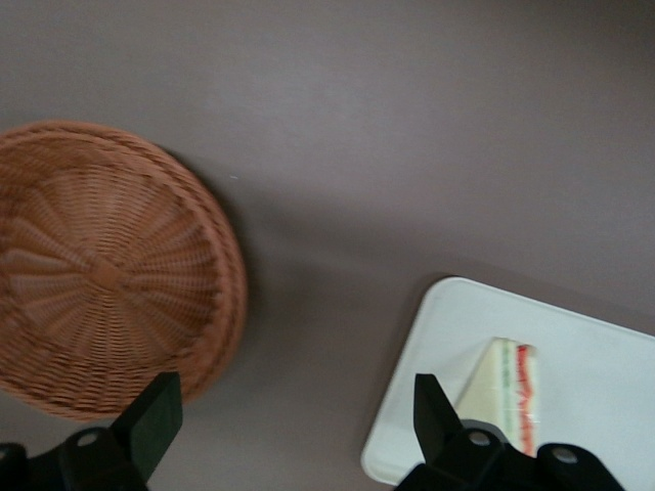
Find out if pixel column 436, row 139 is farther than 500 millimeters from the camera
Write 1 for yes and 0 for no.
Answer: 0
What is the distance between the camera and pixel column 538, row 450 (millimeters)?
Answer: 99 millimeters
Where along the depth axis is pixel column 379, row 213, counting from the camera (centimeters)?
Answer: 40.7 centimeters
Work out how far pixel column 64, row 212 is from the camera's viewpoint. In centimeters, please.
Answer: 38.9 centimeters
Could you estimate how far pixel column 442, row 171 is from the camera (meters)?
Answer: 0.398 meters
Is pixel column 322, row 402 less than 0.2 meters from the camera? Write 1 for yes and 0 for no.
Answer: 0
